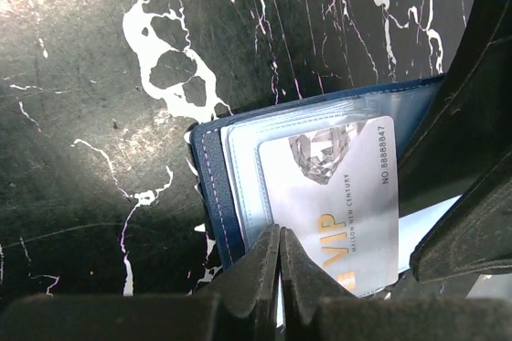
### The white credit card at 331,176, relative to the gripper: left side or right side?
right

### Along the line the hand is pointing, how far ahead of the fingertips does the white credit card at 331,176 lie? Give it in centimetres. Just the number.
1.5

